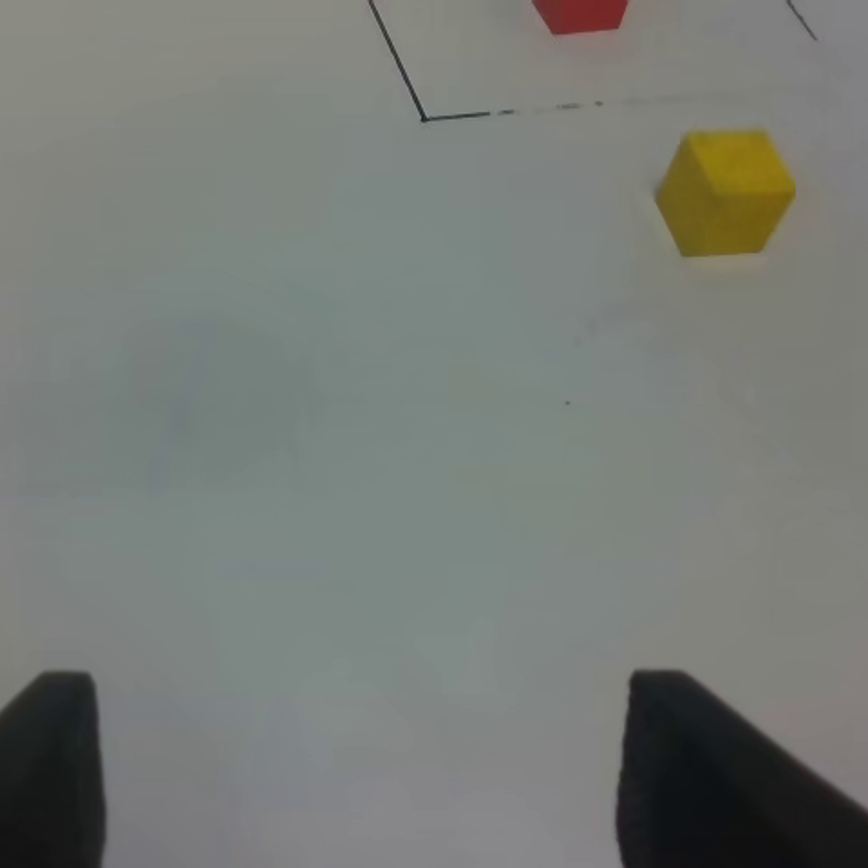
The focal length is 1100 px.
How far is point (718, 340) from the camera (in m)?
0.458
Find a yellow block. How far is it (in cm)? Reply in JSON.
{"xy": [727, 188], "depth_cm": 46.0}
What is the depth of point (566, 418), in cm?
42.8
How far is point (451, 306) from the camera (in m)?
0.457
